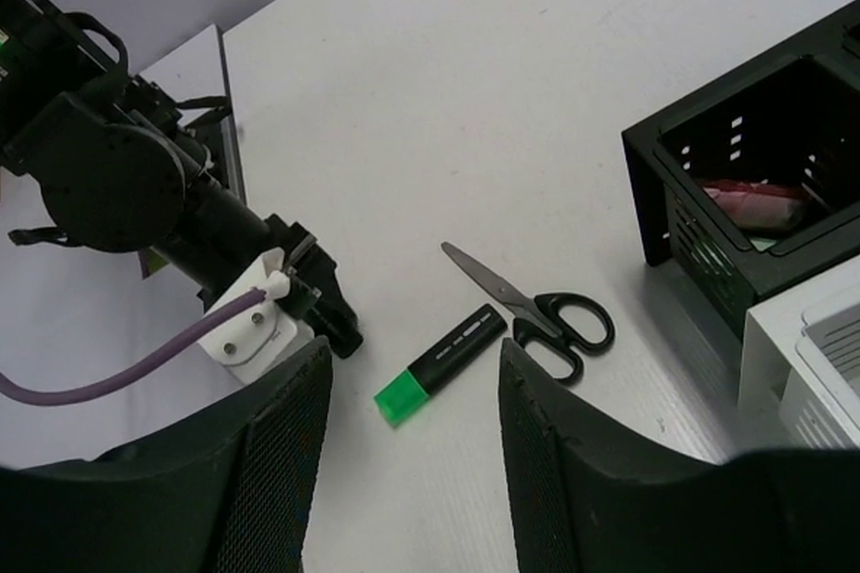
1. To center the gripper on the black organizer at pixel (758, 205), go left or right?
Right, as far as I can tell.
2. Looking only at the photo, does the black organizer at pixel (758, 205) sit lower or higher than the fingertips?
The black organizer at pixel (758, 205) is higher in the photo.
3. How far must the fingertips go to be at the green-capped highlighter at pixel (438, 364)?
Roughly 9.6 inches.
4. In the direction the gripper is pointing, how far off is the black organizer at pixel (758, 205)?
Estimated 5.8 inches.
